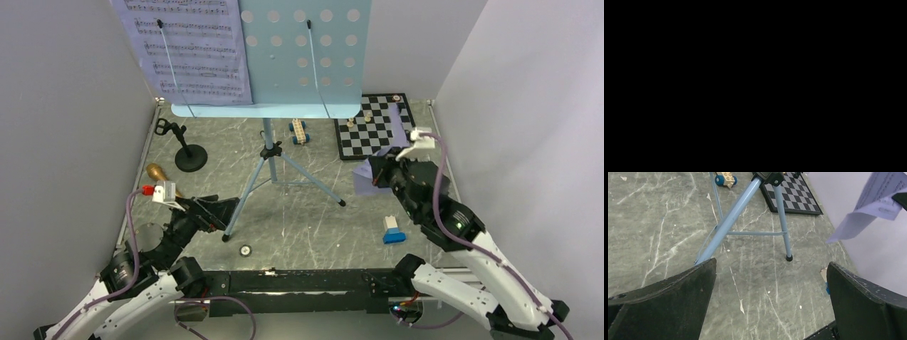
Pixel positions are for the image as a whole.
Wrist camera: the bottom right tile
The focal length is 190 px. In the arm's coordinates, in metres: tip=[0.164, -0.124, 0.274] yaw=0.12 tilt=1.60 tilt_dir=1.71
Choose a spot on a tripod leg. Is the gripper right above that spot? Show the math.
Tripod leg: pixel (734, 214)
Going straight down, the gripper lands at: (674, 334)
Error right in the image ≈ -0.011 m (as if seen from straight overhead; perspective puts the point's pixel right of the landing spot)
Error up in the image ≈ 0.124 m
Image right, in the arm's axes = (cos(yaw), sin(yaw)) = (cos(0.12), sin(0.12)) = (0.993, 0.120)
Image up, in the arm's axes = (-sin(yaw), cos(yaw)) = (-0.120, 0.993)
Move = error right × image right + error up × image up = -0.011 × (0.993, 0.120) + 0.124 × (-0.120, 0.993) = (-0.026, 0.122) m
Target = tip + move = (0.164, -0.124) + (-0.026, 0.122) = (0.138, -0.002) m
Distance to move = √((-0.026)² + 0.122²) = 0.125 m
Lined up (within 0.02 m)? 0.125 ≥ 0.02, so no
